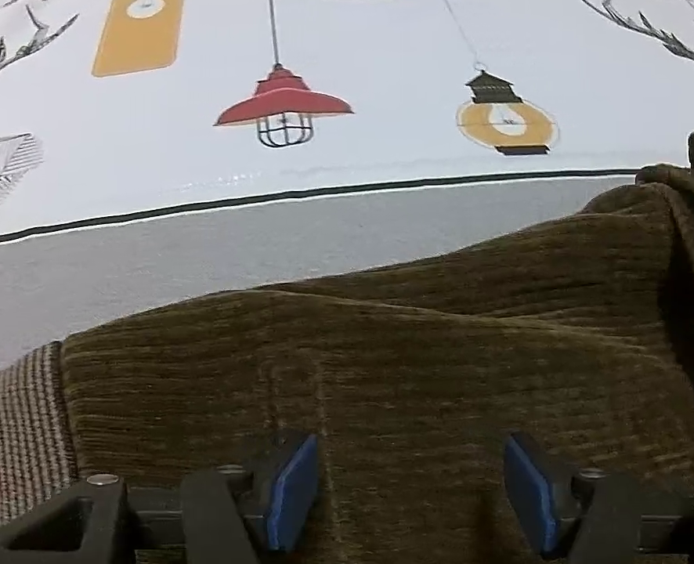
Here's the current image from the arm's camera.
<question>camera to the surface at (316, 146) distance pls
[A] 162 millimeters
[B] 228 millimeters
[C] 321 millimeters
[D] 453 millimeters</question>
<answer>[C]</answer>
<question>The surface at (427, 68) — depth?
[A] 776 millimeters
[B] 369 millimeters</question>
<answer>[B]</answer>
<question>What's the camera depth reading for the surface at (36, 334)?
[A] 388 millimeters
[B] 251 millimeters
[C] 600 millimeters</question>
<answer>[B]</answer>
